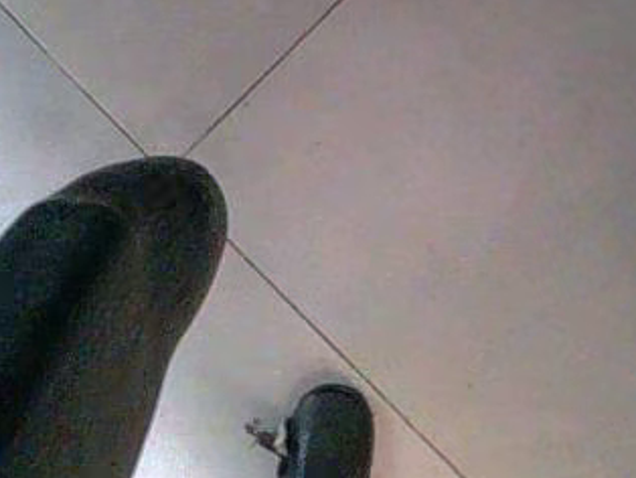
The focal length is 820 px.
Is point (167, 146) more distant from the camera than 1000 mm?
no

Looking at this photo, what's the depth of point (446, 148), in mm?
643 mm

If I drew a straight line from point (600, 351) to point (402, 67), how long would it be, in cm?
27.3 cm

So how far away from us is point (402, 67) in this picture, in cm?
64.6 cm

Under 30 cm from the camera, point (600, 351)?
no

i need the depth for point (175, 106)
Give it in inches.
26.2 in

